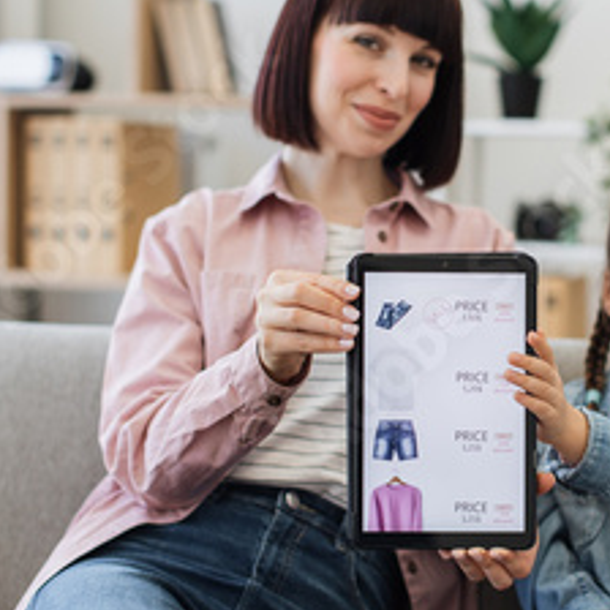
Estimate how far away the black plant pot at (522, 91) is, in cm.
341.4
